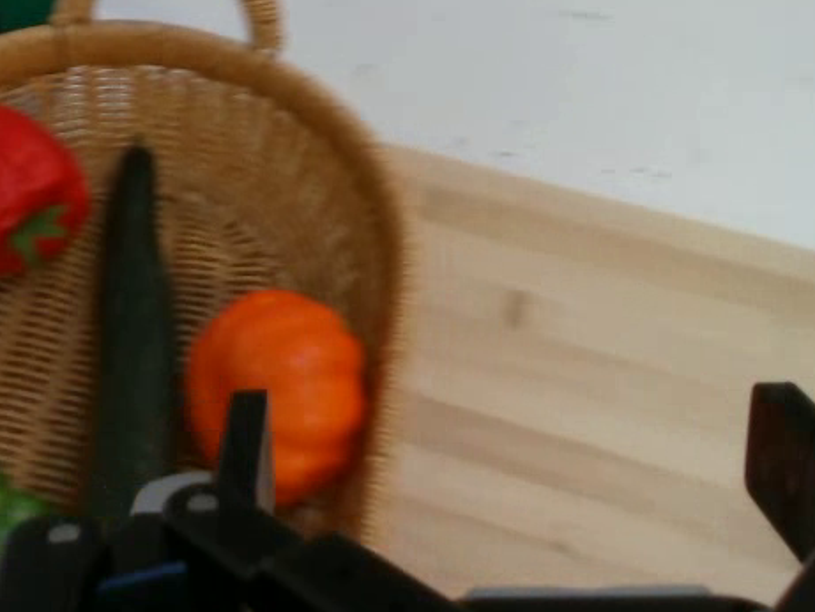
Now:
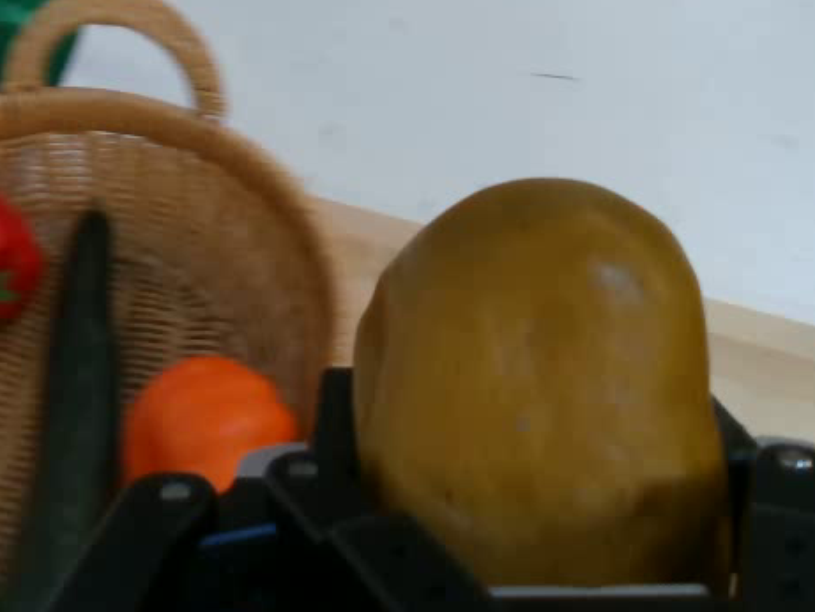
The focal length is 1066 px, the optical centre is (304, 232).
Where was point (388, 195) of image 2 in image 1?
[424, 134]
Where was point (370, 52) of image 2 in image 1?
out of view
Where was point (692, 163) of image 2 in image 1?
[725, 104]
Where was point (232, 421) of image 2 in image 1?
[305, 354]
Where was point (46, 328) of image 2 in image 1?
[92, 264]
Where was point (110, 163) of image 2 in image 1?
[154, 99]
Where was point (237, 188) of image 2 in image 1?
[286, 124]
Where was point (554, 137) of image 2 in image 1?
[587, 77]
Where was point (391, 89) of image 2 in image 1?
[422, 28]
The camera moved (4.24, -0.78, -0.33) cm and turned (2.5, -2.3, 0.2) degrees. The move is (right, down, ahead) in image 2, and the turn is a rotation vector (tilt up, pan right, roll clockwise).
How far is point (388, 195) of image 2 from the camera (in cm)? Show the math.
Match in image 1: (424, 134)
Lens distortion: small
With the camera's turn undone = (424, 134) rotated by (-2.5, 2.3, -0.2) degrees = (467, 180)
Shift in x = 467 − 388 = 79 px
Pixels from centre = 467 − 304 = 163 px
Depth = (focal length × move right − pixels from centre × move ahead) ÷ shift = (1066 × 4.24 − 163 × (-0.33)) ÷ 79 = (4519.84 − (-53.79)) ÷ 79 = 4573.63 ÷ 79 = 57.9 cm
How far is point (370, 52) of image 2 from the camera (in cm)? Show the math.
Match in image 1: out of view, so can't triangulate
Depth ≈ 65.4 cm
